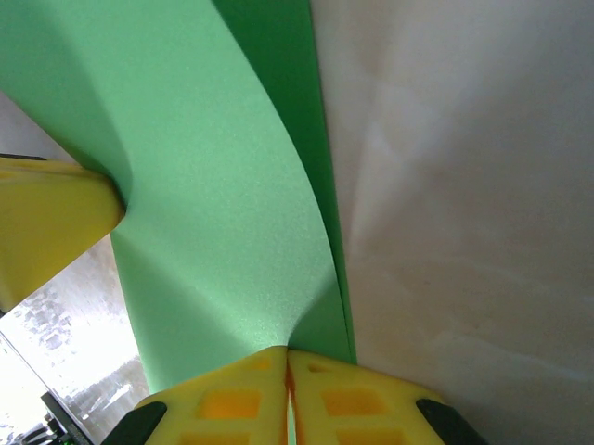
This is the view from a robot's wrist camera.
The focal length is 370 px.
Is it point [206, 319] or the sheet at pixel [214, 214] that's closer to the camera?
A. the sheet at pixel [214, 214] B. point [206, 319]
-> A. the sheet at pixel [214, 214]
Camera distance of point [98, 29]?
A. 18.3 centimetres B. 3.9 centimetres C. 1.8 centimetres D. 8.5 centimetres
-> D. 8.5 centimetres
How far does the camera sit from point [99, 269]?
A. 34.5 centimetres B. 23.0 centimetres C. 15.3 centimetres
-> C. 15.3 centimetres
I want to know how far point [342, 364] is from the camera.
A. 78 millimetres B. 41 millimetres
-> A. 78 millimetres
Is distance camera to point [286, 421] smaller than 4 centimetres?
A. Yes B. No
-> B. No
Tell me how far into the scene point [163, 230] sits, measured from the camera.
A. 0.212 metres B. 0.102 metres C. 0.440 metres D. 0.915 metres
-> B. 0.102 metres
